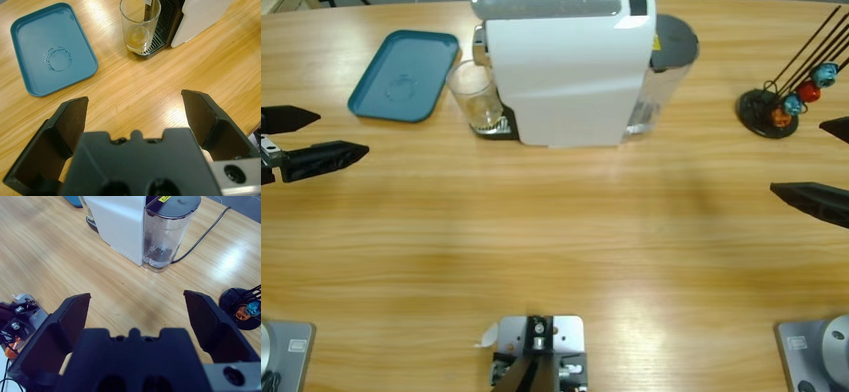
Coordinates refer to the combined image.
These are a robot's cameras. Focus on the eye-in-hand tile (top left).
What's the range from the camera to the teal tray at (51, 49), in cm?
Approximately 29.9 cm.

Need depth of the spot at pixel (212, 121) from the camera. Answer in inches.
Approximately 3.0 in.

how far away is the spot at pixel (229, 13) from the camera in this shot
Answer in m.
Approximately 0.350 m.

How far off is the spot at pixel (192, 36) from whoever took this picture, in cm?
Approximately 31.9 cm.

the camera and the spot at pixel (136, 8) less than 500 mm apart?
Yes.

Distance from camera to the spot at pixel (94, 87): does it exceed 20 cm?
Yes.

